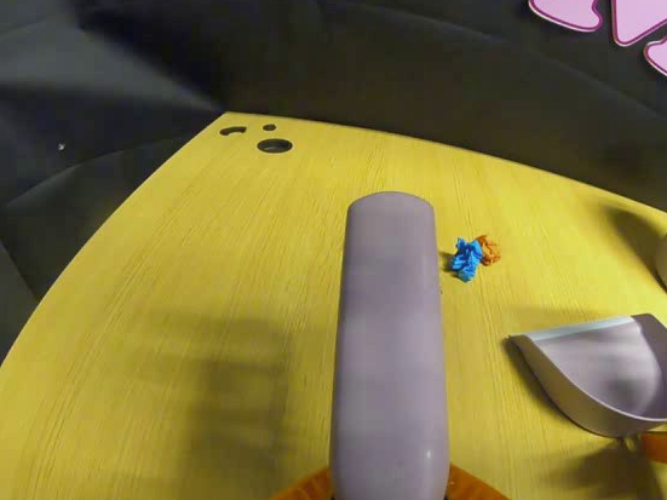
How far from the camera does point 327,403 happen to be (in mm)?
269

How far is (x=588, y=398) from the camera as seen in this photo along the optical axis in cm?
23.7

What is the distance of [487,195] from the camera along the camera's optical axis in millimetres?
560

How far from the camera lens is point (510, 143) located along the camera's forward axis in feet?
2.067

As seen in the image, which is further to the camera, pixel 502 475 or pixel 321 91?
pixel 321 91

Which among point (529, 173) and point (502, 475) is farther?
point (529, 173)

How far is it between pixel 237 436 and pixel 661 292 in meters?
0.595

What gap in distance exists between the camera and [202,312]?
32.9 cm

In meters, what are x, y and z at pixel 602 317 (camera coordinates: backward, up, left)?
(-0.372, -0.084, -0.317)

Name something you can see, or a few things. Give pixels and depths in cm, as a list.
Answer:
- pale lilac broom (387, 333): 11.7 cm
- lilac dustpan (614, 375): 30.1 cm

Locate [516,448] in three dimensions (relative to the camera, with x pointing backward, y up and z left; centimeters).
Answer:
(-24.3, -17.7, -14.2)

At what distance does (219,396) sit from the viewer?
10.41 inches

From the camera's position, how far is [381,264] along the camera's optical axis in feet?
0.434

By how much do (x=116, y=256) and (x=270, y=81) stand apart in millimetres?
431

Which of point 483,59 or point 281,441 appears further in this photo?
point 483,59

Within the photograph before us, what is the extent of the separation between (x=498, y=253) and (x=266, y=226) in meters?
0.269

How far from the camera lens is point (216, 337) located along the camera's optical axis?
12.16 inches

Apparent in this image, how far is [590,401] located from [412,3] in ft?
1.902
